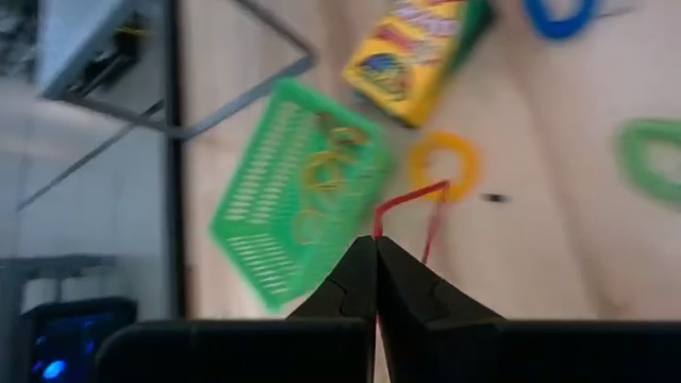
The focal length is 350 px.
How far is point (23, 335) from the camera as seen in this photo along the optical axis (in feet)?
5.698

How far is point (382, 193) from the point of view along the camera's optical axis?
275mm

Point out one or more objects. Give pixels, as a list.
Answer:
- yellow loop band (444, 165)
- thin red rubber band (418, 209)

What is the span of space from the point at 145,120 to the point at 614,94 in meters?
0.444

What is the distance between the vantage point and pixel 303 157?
32.1 centimetres

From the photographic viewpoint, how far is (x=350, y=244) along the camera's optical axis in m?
0.287

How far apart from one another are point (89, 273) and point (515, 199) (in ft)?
9.660

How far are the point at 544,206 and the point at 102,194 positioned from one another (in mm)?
3039

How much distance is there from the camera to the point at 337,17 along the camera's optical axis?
0.330m

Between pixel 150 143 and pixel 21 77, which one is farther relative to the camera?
pixel 21 77

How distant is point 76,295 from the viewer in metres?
2.364

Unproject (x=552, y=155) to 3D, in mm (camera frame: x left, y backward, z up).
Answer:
(-128, -210, 24)

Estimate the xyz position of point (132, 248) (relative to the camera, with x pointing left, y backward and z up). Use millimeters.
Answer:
(1342, -2177, -341)

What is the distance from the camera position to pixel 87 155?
2836mm

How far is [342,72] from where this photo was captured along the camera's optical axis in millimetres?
317

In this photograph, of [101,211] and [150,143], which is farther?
[101,211]

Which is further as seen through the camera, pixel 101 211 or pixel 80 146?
pixel 80 146

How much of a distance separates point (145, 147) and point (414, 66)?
2.459 m
